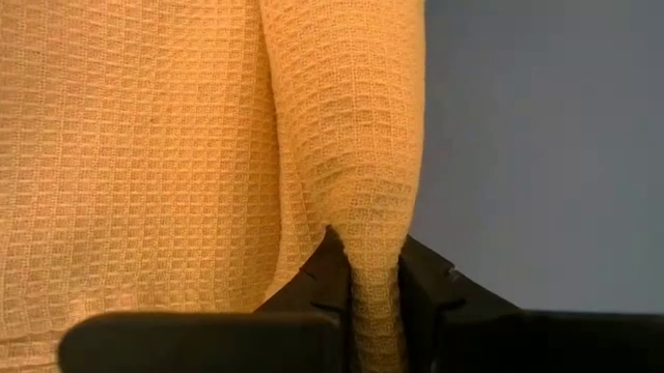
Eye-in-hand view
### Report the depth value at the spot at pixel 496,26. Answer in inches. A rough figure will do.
approx. 6 in

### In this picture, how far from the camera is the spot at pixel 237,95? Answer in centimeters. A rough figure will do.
approx. 12 cm

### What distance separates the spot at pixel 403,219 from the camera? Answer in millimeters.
approx. 85 mm

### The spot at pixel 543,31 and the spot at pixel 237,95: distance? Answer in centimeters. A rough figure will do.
approx. 15 cm

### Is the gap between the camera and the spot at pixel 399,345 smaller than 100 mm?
yes

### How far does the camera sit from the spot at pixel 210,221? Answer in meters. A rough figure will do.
approx. 0.12 m

